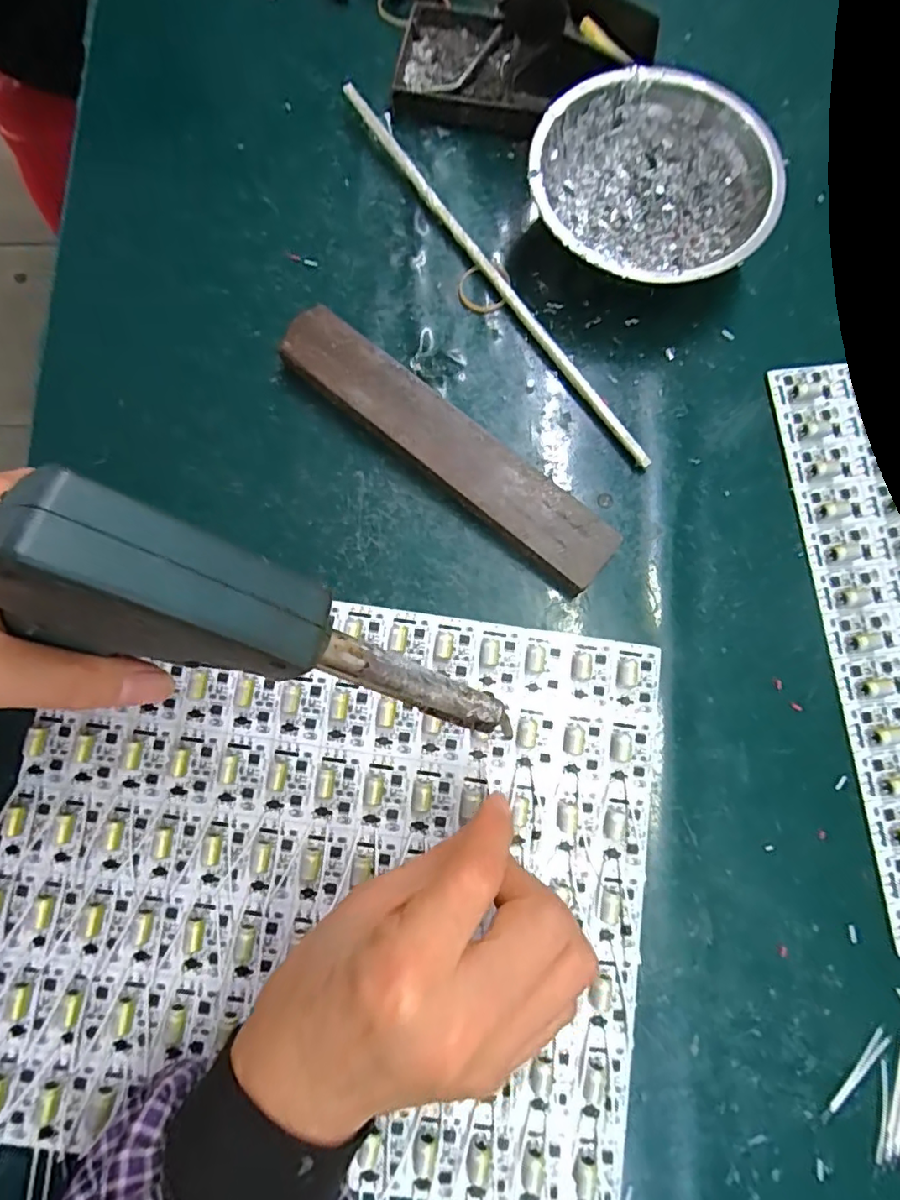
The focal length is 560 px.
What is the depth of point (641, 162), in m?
0.27
